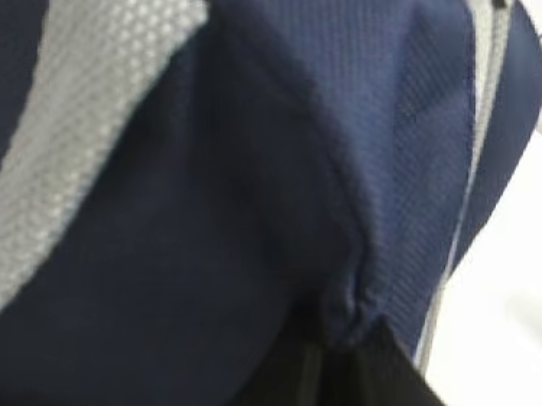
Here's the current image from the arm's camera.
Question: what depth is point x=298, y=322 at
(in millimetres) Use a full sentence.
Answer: The distance between the camera and point x=298, y=322 comes out to 109 mm.

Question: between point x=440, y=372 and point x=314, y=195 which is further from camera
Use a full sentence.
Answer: As for point x=440, y=372 and point x=314, y=195, the farther away is point x=440, y=372.

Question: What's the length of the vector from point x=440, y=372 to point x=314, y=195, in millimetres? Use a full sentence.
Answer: The Euclidean distance from point x=440, y=372 to point x=314, y=195 measures 349 mm.

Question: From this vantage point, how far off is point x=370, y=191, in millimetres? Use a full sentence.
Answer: The distance between the lens and point x=370, y=191 is 103 mm.

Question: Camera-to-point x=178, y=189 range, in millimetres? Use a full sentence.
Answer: Point x=178, y=189 has a depth from the camera of 116 mm.

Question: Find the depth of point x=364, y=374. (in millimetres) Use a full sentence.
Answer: The distance between the lens and point x=364, y=374 is 93 mm.

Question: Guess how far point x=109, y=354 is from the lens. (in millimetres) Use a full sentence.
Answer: As far as I can tell, point x=109, y=354 is 132 mm from the camera.

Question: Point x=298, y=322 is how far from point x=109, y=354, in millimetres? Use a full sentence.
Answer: Measured in 3D, the distance from point x=109, y=354 to point x=298, y=322 is 42 mm.

